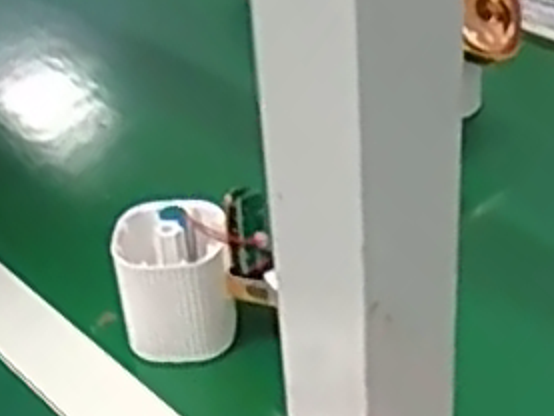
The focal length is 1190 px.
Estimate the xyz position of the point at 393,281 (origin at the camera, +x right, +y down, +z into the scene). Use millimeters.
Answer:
(31, 20, 325)

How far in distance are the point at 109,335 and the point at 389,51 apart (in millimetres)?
366

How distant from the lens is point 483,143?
30.92 inches

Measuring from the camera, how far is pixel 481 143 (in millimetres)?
786

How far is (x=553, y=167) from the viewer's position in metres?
0.80

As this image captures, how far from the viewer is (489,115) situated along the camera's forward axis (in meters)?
0.78

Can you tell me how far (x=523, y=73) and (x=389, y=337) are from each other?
1.562 feet

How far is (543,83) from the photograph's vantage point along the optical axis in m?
0.79

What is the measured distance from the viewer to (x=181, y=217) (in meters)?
0.60

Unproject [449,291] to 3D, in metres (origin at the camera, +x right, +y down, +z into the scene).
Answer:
(0.049, 0.024, 0.346)

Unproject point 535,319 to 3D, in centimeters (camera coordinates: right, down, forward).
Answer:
(17.3, 7.5, 81.8)

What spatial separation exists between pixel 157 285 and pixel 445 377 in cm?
23.6

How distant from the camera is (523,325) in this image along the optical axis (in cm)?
81.9

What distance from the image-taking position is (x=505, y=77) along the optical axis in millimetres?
778

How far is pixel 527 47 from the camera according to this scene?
2.558ft
